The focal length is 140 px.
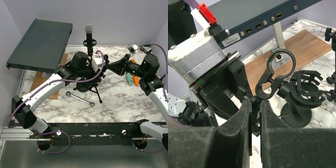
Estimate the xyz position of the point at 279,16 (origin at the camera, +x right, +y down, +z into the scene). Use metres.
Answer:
(0.077, -0.184, 0.371)

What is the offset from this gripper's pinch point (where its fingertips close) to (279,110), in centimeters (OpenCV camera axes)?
(10.1, 8.0, 37.4)

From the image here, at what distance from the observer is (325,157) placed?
28 millimetres

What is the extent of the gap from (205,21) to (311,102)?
278 mm

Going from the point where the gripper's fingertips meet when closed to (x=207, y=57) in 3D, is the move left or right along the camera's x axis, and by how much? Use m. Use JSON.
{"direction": "left", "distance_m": 0.046}

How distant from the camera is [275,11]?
14.13 inches

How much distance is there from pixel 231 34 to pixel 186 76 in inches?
10.96

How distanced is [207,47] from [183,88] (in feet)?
2.685

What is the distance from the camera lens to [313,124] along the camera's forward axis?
43.4cm

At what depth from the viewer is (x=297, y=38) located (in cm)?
71.2

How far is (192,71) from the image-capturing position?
12.1cm

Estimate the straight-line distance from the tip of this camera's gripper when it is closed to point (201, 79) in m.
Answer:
0.076

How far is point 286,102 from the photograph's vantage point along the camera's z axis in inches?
20.84

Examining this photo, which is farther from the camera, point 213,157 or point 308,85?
point 308,85

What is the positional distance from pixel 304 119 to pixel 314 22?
1.957 feet

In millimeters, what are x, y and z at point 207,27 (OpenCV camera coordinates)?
(-40, -51, 127)

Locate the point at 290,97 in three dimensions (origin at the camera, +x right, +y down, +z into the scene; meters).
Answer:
(0.099, 0.033, 0.343)

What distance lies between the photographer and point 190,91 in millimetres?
860

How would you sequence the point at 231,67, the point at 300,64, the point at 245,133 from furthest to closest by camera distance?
the point at 300,64 > the point at 231,67 > the point at 245,133

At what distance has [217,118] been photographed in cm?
64.0

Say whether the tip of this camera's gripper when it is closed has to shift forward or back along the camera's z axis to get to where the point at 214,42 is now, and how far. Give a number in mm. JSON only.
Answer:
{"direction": "back", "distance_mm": 24}

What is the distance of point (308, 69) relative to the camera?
57.6 centimetres

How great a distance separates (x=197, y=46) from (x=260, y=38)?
0.784 meters

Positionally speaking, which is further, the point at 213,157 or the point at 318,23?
the point at 318,23

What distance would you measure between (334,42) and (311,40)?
1.426ft

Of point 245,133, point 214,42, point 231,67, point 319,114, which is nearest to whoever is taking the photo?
point 245,133

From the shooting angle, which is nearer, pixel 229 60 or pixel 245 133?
pixel 245 133
